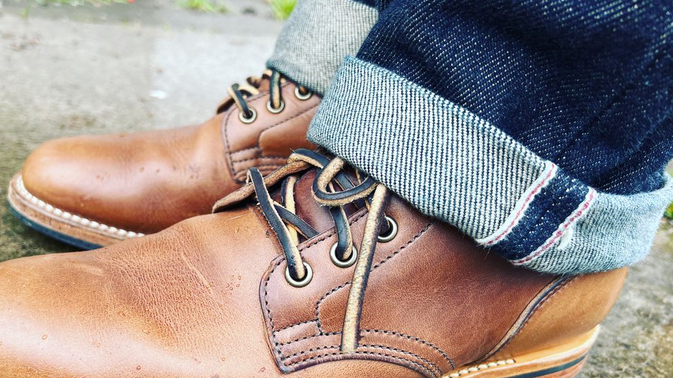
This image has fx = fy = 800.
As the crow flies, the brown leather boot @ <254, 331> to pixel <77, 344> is 6.9 cm.
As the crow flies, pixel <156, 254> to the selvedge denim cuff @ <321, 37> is 17.8 cm.
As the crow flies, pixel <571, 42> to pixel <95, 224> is 26.9 cm.
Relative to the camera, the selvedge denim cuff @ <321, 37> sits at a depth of 44.2 cm.
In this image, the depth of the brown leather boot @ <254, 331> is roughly 31.9 cm.
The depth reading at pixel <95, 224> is 44.8 cm.
